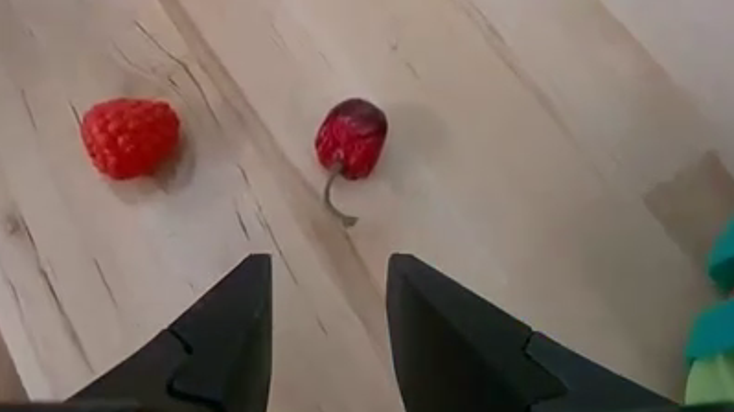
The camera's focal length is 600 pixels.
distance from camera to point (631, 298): 7 inches.
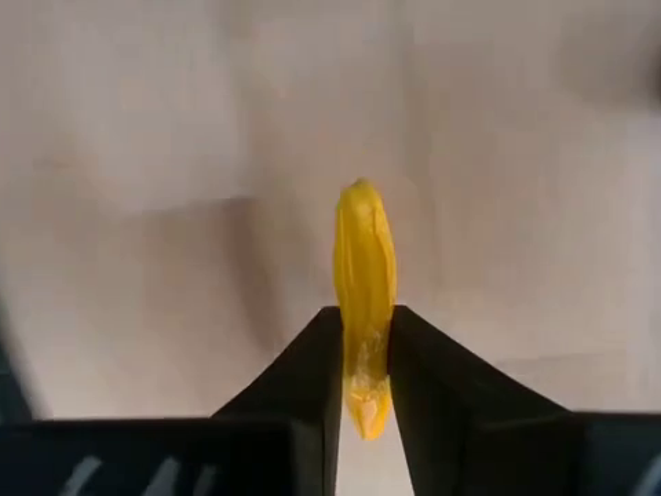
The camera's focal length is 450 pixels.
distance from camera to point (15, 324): 6 inches.
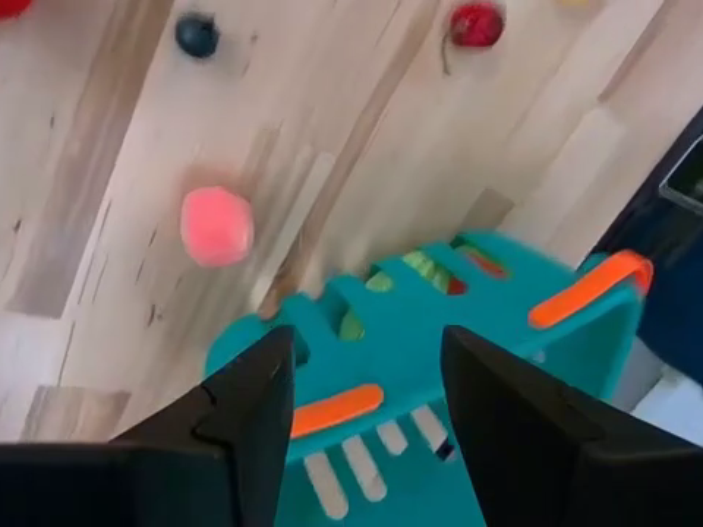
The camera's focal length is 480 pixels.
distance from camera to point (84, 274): 8 inches.
